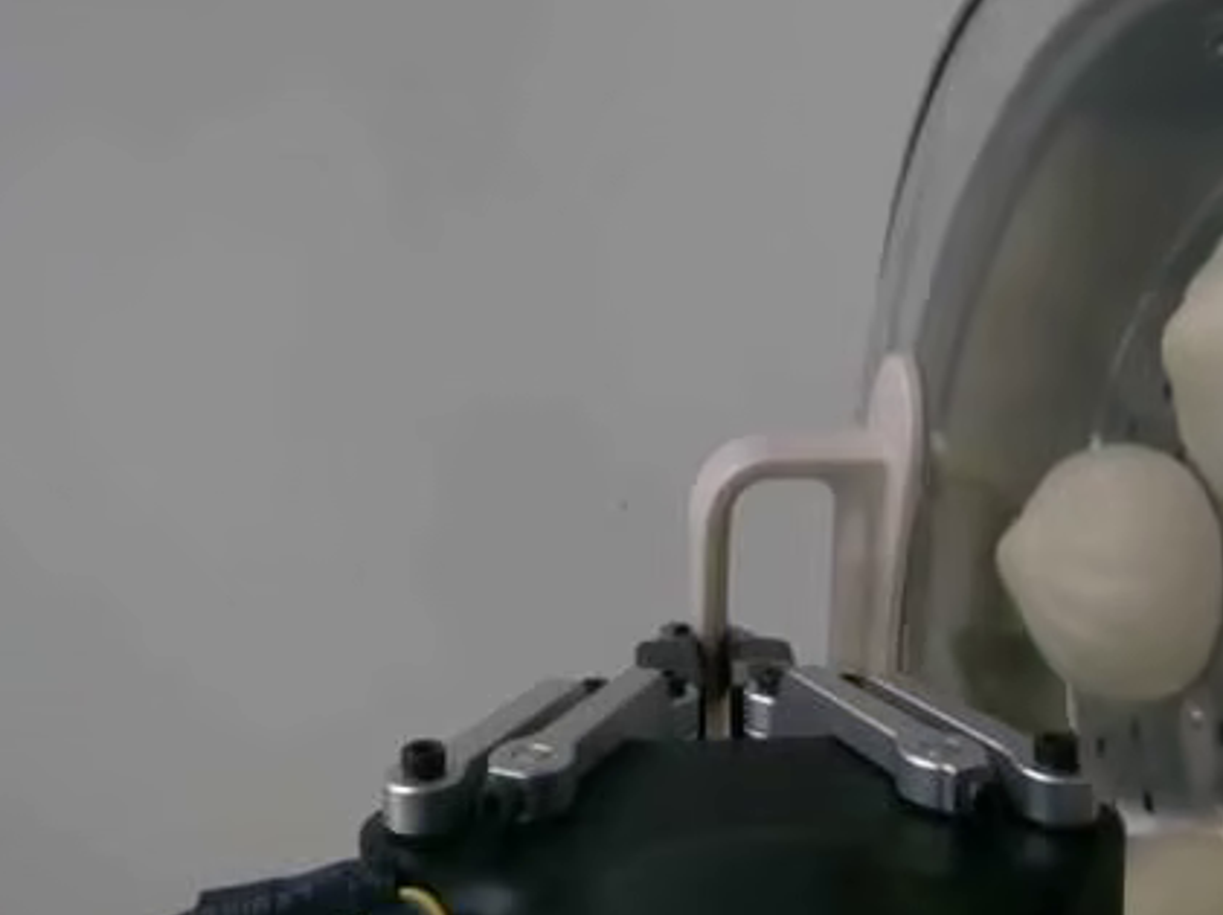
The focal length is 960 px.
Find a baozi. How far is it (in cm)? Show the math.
Position in the image: (1111, 562)
Edge pixels: (1065, 460), (1178, 686)
Span in the image = √((1178 - 1065)² + (686 - 460)²) = 253 px
Real span ≈ 7.2 cm
Distance from the camera = focal length × real span / span in the image = 960 × 7.2 / 253 = 27.3 cm
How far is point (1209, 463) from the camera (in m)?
0.233
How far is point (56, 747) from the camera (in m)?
0.587
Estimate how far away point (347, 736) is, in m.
0.588
